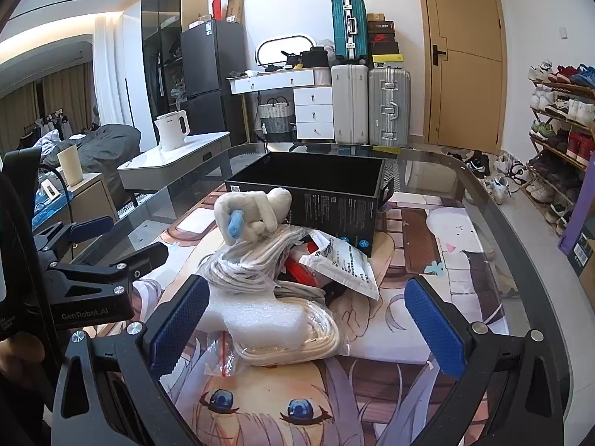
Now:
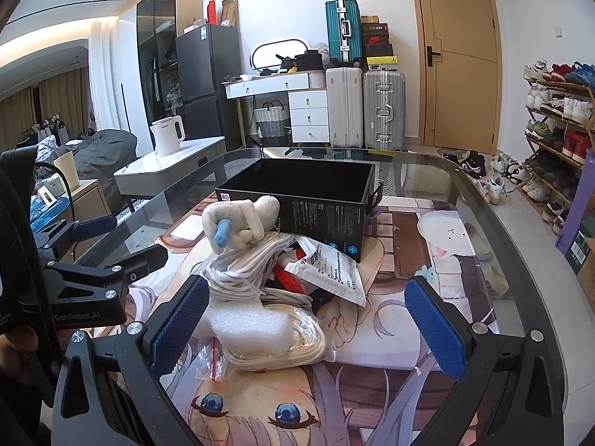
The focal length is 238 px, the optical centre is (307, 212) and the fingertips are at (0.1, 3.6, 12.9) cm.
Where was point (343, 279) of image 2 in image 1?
[356, 272]
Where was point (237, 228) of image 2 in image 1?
[250, 219]
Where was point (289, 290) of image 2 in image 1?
[302, 283]
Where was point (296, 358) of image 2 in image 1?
[309, 353]
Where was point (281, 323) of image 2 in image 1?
[296, 316]
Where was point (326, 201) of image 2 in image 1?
[339, 194]
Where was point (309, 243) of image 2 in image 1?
[321, 236]
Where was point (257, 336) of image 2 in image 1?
[270, 329]
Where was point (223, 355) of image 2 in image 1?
[233, 349]
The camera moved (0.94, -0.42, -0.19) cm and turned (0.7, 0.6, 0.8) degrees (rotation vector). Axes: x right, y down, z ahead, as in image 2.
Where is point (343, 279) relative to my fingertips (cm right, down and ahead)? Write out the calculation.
Match in image 1: (356, 272)
Lens distortion: too large to triangulate
Depth by eye ≈ 19.5 cm
Right of the camera ≈ 3.1 cm
Down from the camera ≈ 5.7 cm
Offset = (right, down, depth) - fingertips = (3.1, 5.7, 19.5) - (0.1, 3.6, 12.9) = (3.0, 2.1, 6.6) cm
Is that point where the fingertips would close? no
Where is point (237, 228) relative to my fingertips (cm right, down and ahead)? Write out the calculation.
Match in image 1: (250, 219)
Lens distortion: too large to triangulate
Depth by eye ≈ 19.1 cm
Right of the camera ≈ -5.8 cm
Down from the camera ≈ 1.3 cm
Offset = (right, down, depth) - fingertips = (-5.8, 1.3, 19.1) - (0.1, 3.6, 12.9) = (-5.9, -2.3, 6.2) cm
Is that point where the fingertips would close? no
